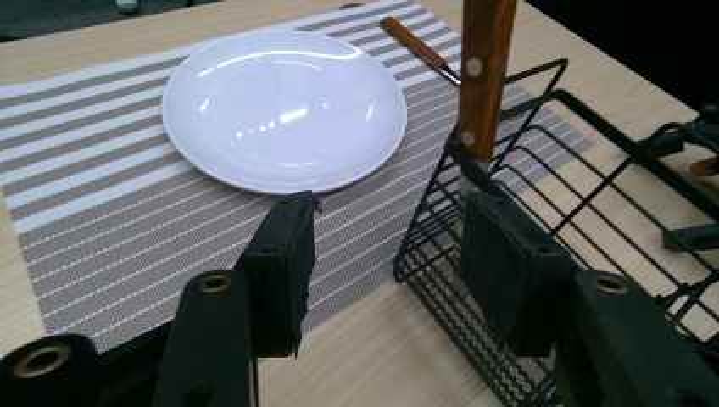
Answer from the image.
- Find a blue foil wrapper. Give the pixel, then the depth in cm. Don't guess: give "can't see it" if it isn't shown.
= can't see it
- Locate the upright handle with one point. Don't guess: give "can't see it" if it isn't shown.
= column 487, row 77
